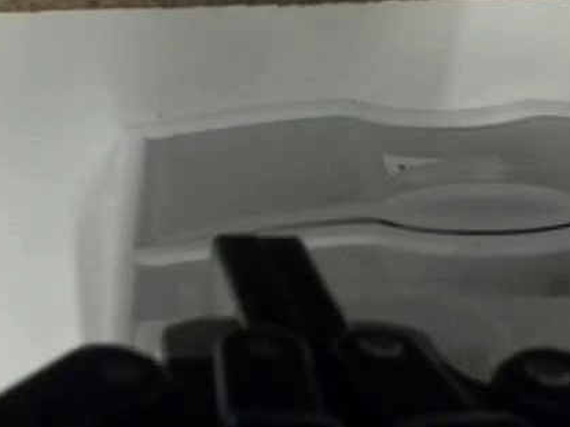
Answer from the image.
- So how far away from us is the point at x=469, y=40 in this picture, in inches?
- 11.3 inches
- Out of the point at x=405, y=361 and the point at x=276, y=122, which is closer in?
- The point at x=405, y=361
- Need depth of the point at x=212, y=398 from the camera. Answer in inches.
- 4.8 inches
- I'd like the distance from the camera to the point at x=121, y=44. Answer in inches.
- 10.9 inches
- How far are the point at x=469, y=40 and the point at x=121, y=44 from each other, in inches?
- 3.7 inches
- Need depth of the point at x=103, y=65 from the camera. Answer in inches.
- 11.0 inches
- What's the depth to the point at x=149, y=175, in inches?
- 10.8 inches
